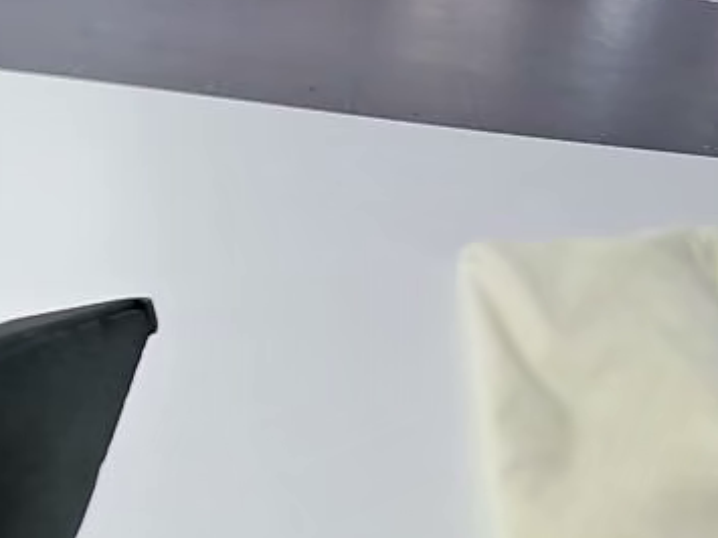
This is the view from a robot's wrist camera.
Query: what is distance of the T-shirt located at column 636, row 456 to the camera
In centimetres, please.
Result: About 24.9 centimetres.
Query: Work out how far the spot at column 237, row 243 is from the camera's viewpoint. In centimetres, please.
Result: Close to 34.7 centimetres.
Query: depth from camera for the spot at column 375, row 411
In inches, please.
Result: The spot at column 375, row 411 sits about 10.3 inches away.
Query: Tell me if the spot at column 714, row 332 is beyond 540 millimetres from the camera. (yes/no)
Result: no
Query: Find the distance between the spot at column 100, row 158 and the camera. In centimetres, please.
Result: Maybe 40.1 centimetres.
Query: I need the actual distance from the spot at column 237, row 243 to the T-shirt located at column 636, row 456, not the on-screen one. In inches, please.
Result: About 9.0 inches, straight-line.
